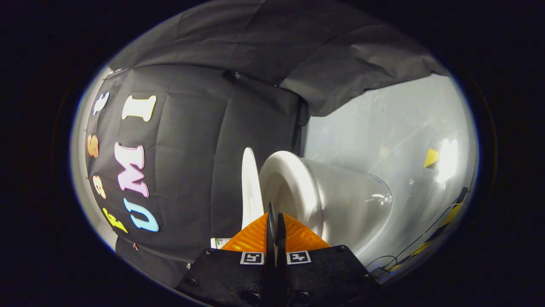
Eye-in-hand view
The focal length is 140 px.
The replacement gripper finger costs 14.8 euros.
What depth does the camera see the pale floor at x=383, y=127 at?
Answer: 391 mm
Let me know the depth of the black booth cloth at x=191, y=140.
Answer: 605 mm
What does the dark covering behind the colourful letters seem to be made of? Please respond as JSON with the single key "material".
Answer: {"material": "fabric"}
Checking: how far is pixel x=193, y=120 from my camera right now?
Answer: 589 mm
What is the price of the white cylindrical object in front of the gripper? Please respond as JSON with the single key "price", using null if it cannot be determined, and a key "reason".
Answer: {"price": null, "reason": "The price cannot be determined from the photo."}
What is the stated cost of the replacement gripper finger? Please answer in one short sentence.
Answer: The replacement gripper finger costs 14.8 euros.
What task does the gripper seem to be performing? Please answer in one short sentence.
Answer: The gripper seems to be reaching towards or handling a white, rounded object.
